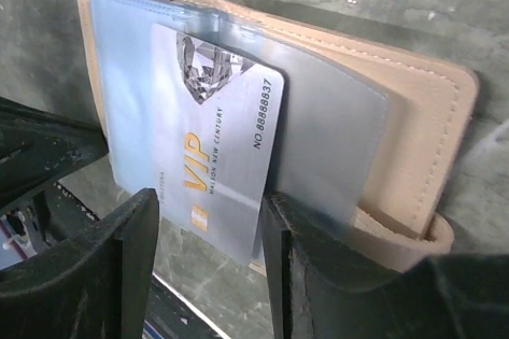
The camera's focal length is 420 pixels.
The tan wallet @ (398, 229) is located 6.0 cm from the end effector's fingertips.
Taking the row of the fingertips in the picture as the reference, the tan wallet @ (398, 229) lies below it.
